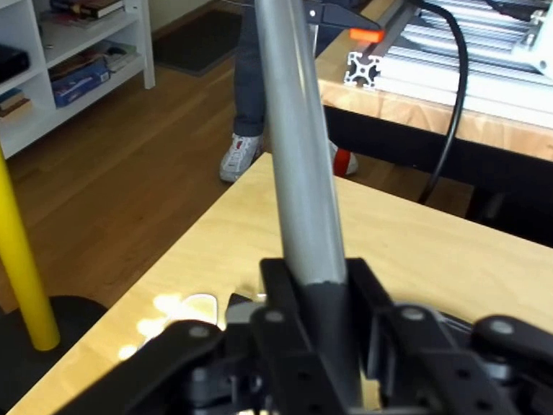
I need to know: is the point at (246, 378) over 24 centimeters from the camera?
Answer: No.
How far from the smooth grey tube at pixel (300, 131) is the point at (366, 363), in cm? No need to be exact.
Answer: 7
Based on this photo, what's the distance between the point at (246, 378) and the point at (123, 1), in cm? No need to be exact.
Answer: 222
